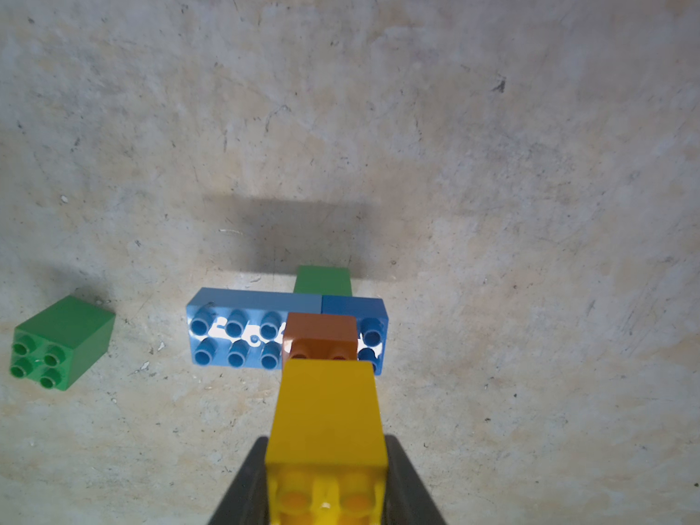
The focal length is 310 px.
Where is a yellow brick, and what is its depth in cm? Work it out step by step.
Pixel: (326, 450)
Edges: (269, 442), (384, 442)
Size in pixels = 384 − 269 = 115 px
Actual size ≈ 3.1 cm
Distance from the camera = focal length × actual size / size in pixels = 310 × 3.1 / 115 = 8.4 cm
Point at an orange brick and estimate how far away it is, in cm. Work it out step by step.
Pixel: (317, 336)
Edges: (283, 336), (357, 336)
Size in pixels = 357 − 283 = 74 px
Actual size ≈ 3.1 cm
Distance from the camera = focal length × actual size / size in pixels = 310 × 3.1 / 74 = 13.0 cm
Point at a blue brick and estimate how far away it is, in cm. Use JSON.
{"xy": [234, 319], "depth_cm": 14.6}
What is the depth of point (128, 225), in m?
0.195
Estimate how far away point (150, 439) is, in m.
0.257
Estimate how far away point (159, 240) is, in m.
0.198
